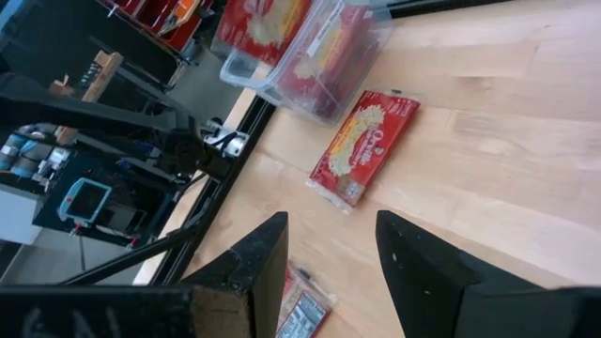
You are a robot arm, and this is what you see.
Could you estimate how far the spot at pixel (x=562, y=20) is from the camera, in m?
Approximately 0.32 m.

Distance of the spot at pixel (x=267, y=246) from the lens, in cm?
8 cm from the camera.

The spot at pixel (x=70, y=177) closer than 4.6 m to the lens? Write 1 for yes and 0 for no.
1

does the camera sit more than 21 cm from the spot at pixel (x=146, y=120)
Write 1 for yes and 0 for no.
1

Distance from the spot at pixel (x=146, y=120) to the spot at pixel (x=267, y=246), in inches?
Estimated: 20 in.

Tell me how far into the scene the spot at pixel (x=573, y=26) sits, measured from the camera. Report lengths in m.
I'd say 0.31 m.

